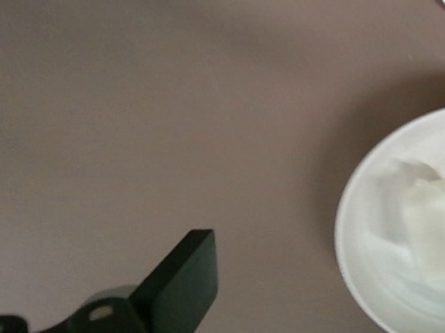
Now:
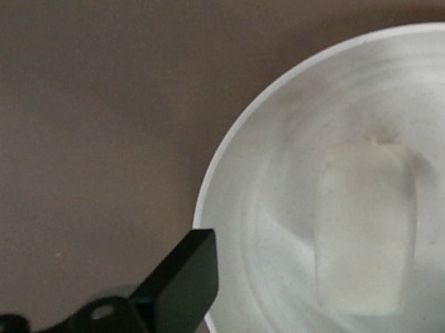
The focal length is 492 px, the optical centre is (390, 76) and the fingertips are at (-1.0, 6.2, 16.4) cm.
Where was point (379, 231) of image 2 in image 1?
[444, 234]
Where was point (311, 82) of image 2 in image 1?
[383, 157]
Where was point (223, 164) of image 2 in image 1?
[347, 217]
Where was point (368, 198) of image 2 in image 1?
[433, 217]
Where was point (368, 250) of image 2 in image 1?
[440, 245]
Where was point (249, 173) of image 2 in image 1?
[359, 216]
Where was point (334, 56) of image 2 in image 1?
[394, 142]
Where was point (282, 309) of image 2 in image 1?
[401, 287]
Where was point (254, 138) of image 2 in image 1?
[358, 196]
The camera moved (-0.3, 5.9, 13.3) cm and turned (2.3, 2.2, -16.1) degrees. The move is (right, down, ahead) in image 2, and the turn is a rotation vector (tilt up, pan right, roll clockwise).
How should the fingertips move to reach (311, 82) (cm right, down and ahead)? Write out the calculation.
Match in image 1: (383, 157)
Lens distortion: small
Without the rotation = (383, 157) rotated by (-2.3, -2.2, 16.1) degrees = (339, 170)
Shift in y = 170 − 82 = 88 px
Pixels from centre = 170 − 76 = 94 px
Depth = (focal length × move down − pixels from centre × move ahead) ÷ shift = (492 × 5.9 − 94 × 13.3) ÷ 88 = (2902.8 − 1250.2) ÷ 88 = 1652.6 ÷ 88 = 18.8 cm
Right of the camera = (x − centre x) × depth ÷ focal length = (311 − 390) × 18.8 ÷ 492 = -3.0 cm
Down from the camera = (y − centre y) × depth ÷ focal length = (82 − 76) × 18.8 ÷ 492 = 0.2 cm
Offset = (right, down, depth) − fingertips = (-3.0, 0.2, 18.8) − (-1.0, 6.2, 16.4) = (-2.0, -6.0, 2.4) cm
Would closing now pinch that exact spot? no
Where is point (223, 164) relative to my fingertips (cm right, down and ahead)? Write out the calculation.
Match in image 1: (347, 217)
Lens distortion: small
Without the rotation = (347, 217) rotated by (-2.3, -2.2, 16.1) degrees = (287, 219)
Shift in x = 287 − 223 = 64 px
Pixels from centre = 287 − 390 = -103 px
Depth = (focal length × move right − pixels from centre × move ahead) ÷ shift = (492 × (-0.3) − (-103) × 13.3) ÷ 64 = (-147.6 − (-1369.9)) ÷ 64 = 1222.3 ÷ 64 = 19.1 cm
Right of the camera = (x − centre x) × depth ÷ focal length = (223 − 390) × 19.1 ÷ 492 = -6.5 cm
Down from the camera = (y − centre y) × depth ÷ focal length = (164 − 76) × 19.1 ÷ 492 = 3.4 cm
Offset = (right, down, depth) − fingertips = (-6.5, 3.4, 19.1) − (-1.0, 6.2, 16.4) = (-5.5, -2.8, 2.7) cm
Would closing now pinch that exact spot? no
